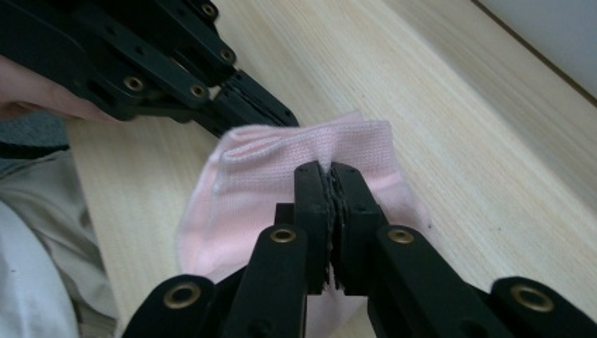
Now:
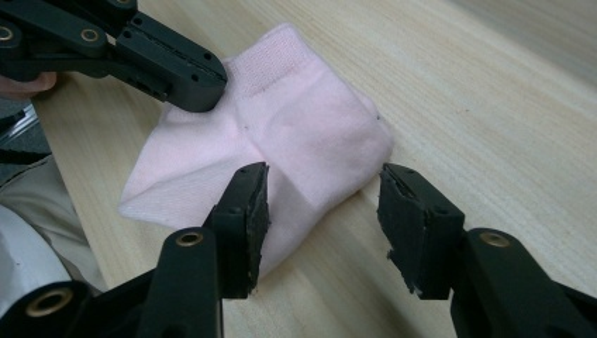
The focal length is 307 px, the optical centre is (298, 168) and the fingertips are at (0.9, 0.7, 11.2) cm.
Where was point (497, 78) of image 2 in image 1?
[530, 201]
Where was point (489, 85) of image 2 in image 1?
[522, 207]
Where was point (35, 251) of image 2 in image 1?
[33, 259]
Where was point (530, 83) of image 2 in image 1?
[559, 215]
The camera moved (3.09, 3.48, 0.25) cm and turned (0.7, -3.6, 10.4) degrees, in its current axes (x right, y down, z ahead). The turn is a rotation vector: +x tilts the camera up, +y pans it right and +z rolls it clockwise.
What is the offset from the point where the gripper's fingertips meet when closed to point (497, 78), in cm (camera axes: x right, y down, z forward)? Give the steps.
Same point in image 1: (530, 201)
Lens distortion: small
Without the rotation = (530, 201) rotated by (-0.7, 3.6, -10.4) degrees = (565, 160)
Disparity in y = 160 - 78 = 82 px
Pixels from centre = 160 - 168 = -8 px
Depth = (focal length * move down - pixels from centre * move ahead) / disparity = (307 * 3.48 - (-8) * 0.25) / 82 = (1068.36 - (-2)) / 82 = 1070.36 / 82 = 13.1 cm
Right of the camera = (x - centre x) * depth / focal length = (497 - 298) * 13.1 / 307 = 8.5 cm
Down from the camera = (y - centre y) * depth / focal length = (78 - 168) * 13.1 / 307 = -3.8 cm
From the fingertips = (right, down, depth) - fingertips = (8.5, -3.8, 13.1) - (0.9, 0.7, 11.2) = (7.6, -4.5, 1.9) cm
Between the fingers? no
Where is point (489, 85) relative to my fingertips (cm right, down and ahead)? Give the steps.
Same point in image 1: (522, 207)
Lens distortion: small
Without the rotation = (522, 207) rotated by (-0.7, 3.6, -10.4) degrees = (557, 168)
Disparity in y = 168 - 85 = 83 px
Pixels from centre = 168 - 168 = 0 px
Depth = (focal length * move down - pixels from centre * move ahead) / disparity = (307 * 3.48 - 0 * 0.25) / 83 = (1068.36 - 0) / 83 = 1068.36 / 83 = 12.9 cm
Right of the camera = (x - centre x) * depth / focal length = (489 - 298) * 12.9 / 307 = 8.0 cm
Down from the camera = (y - centre y) * depth / focal length = (85 - 168) * 12.9 / 307 = -3.5 cm
From the fingertips = (right, down, depth) - fingertips = (8.0, -3.5, 12.9) - (0.9, 0.7, 11.2) = (7.1, -4.2, 1.7) cm
Between the fingers? no
